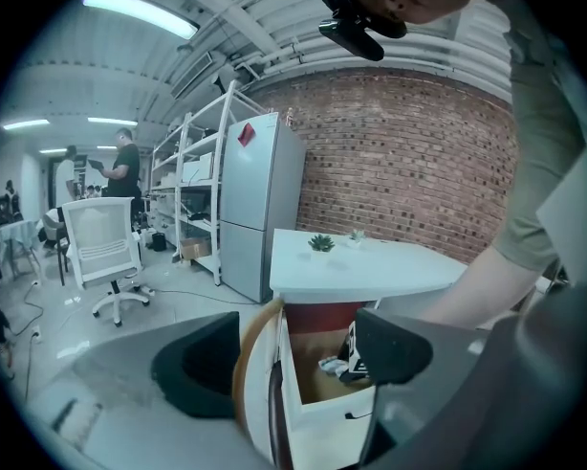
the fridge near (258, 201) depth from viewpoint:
1.04 m
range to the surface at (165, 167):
2.13 m
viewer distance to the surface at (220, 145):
1.10 m
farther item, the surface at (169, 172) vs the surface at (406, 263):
the surface at (169, 172)
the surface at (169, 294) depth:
1.11 m
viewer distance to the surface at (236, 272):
1.30 m
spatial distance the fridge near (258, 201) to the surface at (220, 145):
0.68 m
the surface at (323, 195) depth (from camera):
1.44 m
